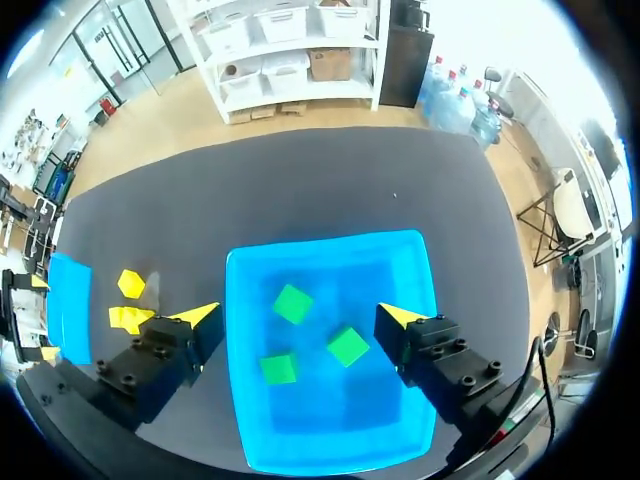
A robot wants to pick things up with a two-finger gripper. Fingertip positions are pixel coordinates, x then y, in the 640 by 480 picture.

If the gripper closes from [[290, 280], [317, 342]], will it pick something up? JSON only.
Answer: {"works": false, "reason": "finger_hits_object"}

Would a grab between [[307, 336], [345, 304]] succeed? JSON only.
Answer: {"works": false, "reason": "slips"}

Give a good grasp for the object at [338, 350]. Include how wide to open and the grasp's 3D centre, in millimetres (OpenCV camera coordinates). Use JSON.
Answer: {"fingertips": [[326, 357], [364, 325]], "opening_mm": 51, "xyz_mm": [39, 110, 193]}

